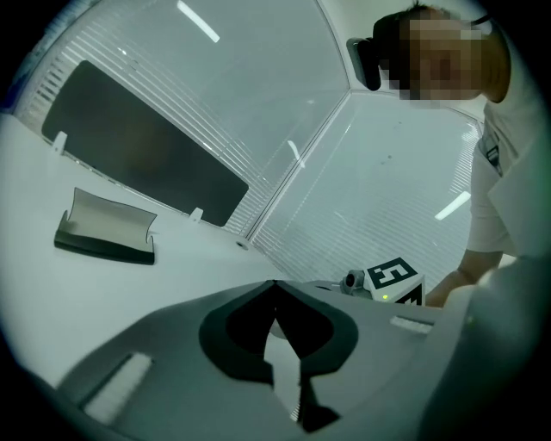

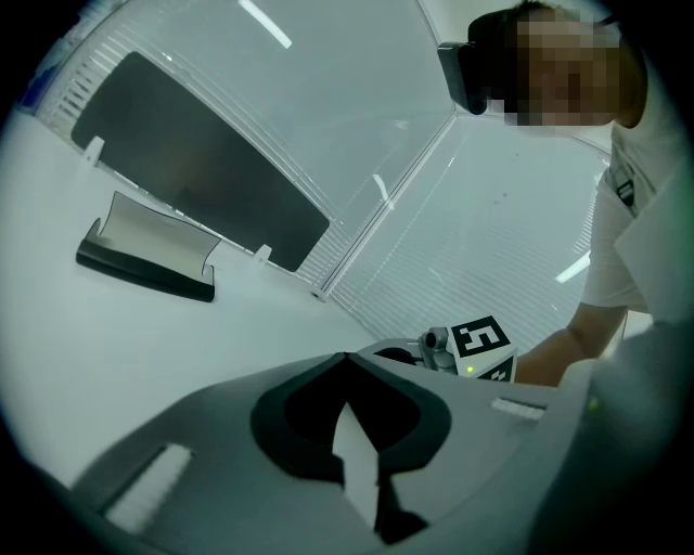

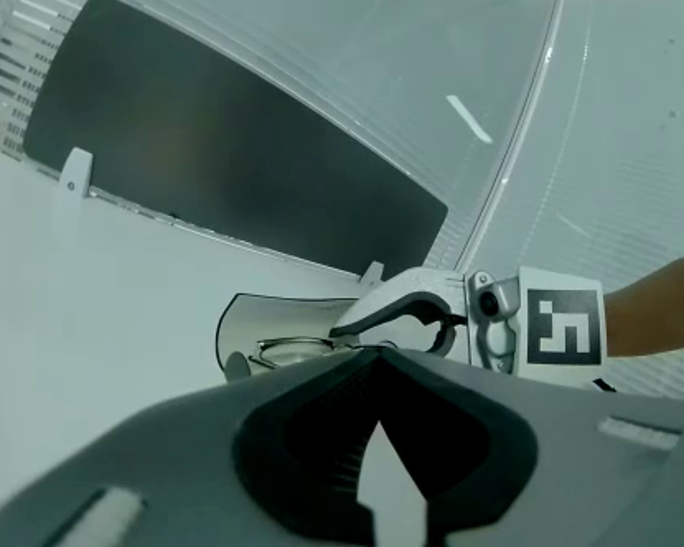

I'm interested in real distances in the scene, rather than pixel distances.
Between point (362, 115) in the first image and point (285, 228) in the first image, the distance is 101.9 centimetres.
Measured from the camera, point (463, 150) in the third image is 59.6 centimetres away.
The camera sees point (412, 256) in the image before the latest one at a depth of 66.2 centimetres.
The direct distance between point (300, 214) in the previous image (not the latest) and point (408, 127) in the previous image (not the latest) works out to 75.9 centimetres.
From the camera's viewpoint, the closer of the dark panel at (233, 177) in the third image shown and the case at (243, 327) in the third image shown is the case.
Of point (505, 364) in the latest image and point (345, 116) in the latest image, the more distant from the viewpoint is point (345, 116) in the latest image.
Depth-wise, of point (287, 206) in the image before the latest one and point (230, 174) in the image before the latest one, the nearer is point (230, 174) in the image before the latest one.
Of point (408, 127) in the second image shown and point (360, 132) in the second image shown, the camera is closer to point (360, 132) in the second image shown.
